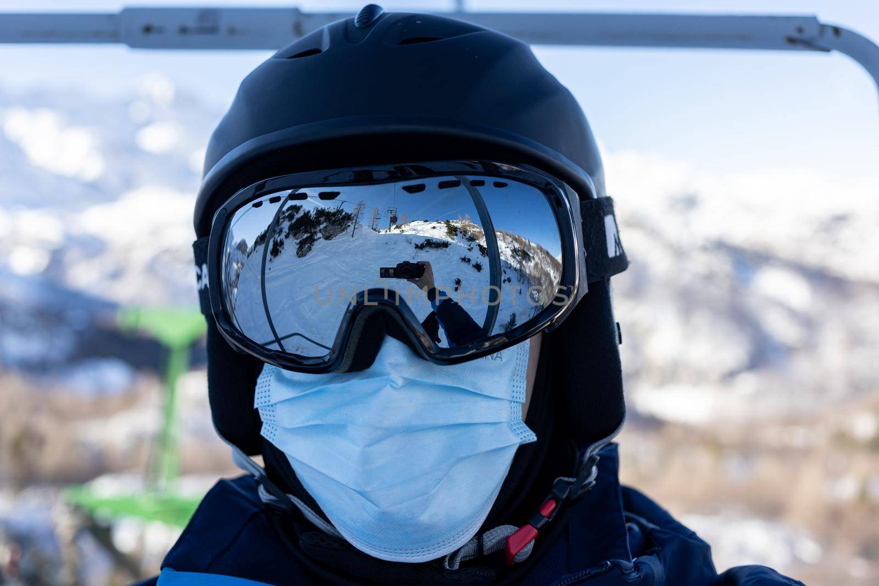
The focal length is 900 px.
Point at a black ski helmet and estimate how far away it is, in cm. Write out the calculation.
Location: (409, 123)
Opposite edges: (257, 67), (616, 330)
Apparent span = √((616 - 257)² + (330 - 67)²) = 445 px
Actual span ≈ 24.6 cm
Distance = focal length · actual span / apparent span = 900 · 24.6 / 445 = 49.8 cm
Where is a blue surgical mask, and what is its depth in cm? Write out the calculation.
Location: (401, 445)
Opposite edges: (263, 435), (533, 440)
Apparent span = √((533 - 263)² + (440 - 435)²) = 270 px
Actual span ≈ 13.3 cm
Distance = focal length · actual span / apparent span = 900 · 13.3 / 270 = 44.3 cm
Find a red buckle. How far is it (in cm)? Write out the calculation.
Location: (527, 533)
Opposite edges: (505, 559), (555, 499)
Apparent span = √((555 - 505)² + (559 - 499)²) = 78 px
Actual span ≈ 4.0 cm
Distance = focal length · actual span / apparent span = 900 · 4.0 / 78 = 46.2 cm
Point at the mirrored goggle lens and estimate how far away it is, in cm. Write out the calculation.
Location: (389, 254)
Opposite edges: (221, 269), (561, 243)
Apparent span = √((561 - 221)² + (269 - 243)²) = 341 px
Actual span ≈ 17.2 cm
Distance = focal length · actual span / apparent span = 900 · 17.2 / 341 = 45.4 cm
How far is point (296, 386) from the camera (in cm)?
47.2
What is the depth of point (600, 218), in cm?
51.1
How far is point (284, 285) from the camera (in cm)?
46.7
